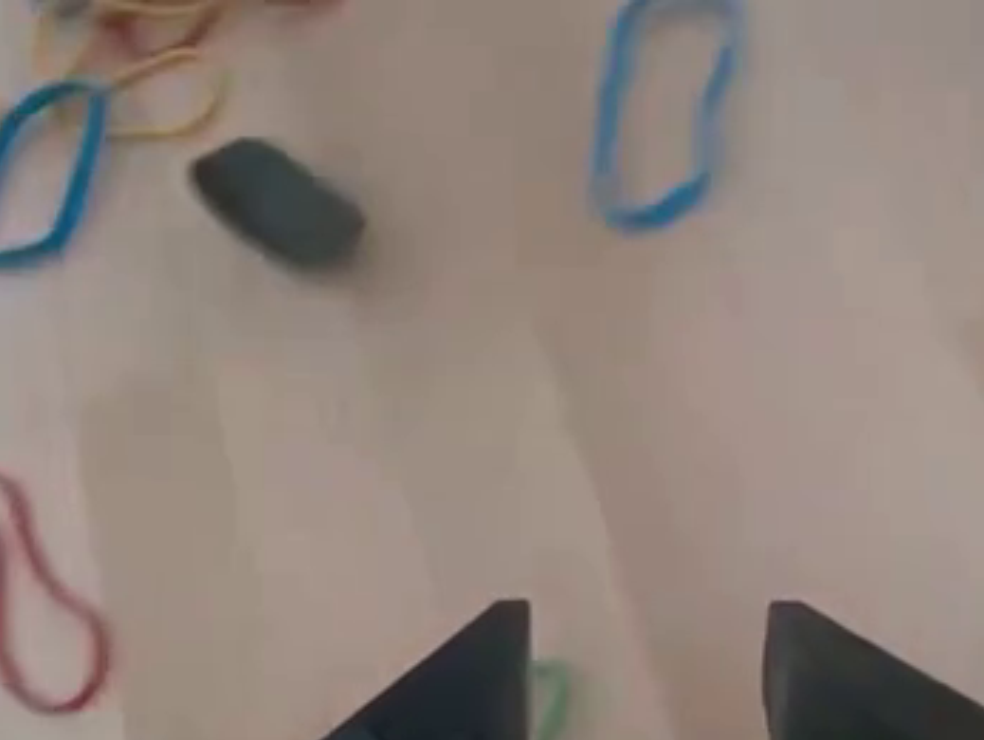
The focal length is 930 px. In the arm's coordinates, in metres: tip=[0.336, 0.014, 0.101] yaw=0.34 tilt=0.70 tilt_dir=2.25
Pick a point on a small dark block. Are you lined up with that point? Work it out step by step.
Small dark block: at (285, 212)
Where the gripper would land if it went straight down: (731, 723)
Gap right in the picture ≈ -0.110 m
Gap up in the picture ≈ 0.135 m
Picture right, in the arm's axes = (cos(yaw), sin(yaw)) = (cos(0.34), sin(0.34)) = (0.943, 0.333)
Picture up, in the arm's axes = (-sin(yaw), cos(yaw)) = (-0.333, 0.943)
Move = gap right × picture right + gap up × picture up = -0.110 × (0.943, 0.333) + 0.135 × (-0.333, 0.943) = (-0.149, 0.091) m
New position = tip + move = (0.336, 0.014) + (-0.149, 0.091) = (0.187, 0.105) m
Distance to move = √((-0.149)² + 0.091²) = 0.175 m
Lined up (within 0.02 m)? 0.175 ≥ 0.02, so no
